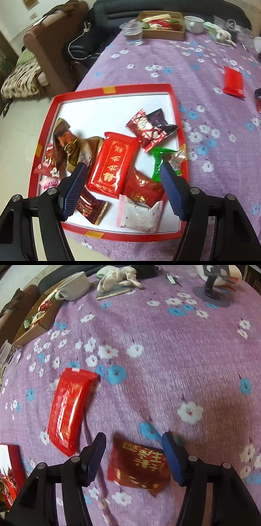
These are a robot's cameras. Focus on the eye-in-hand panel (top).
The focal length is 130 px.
- How far into the scene is the spot at 116,53, counting from the camera?
A) 72.0cm
B) 37.2cm
C) 270.3cm
D) 139.5cm
- B)
- Need to know if the red tray located at 170,91 is further from the camera than the large red pack located at 111,163.
A) No
B) Yes
- B)
- does the camera sit more than 76cm from the spot at 164,71
A) No
B) Yes
- A)
- Find the distance between the spot at 159,104 and the red tray located at 170,91.
A) 3.5cm
B) 1.8cm
- A)
- What depth does the camera see the spot at 107,229 at?
A) 10.2cm
B) 16.4cm
C) 26.5cm
D) 6.3cm
- B)
- Find the depth of the spot at 87,131.
A) 80.4cm
B) 44.9cm
C) 25.1cm
D) 14.0cm
- C)
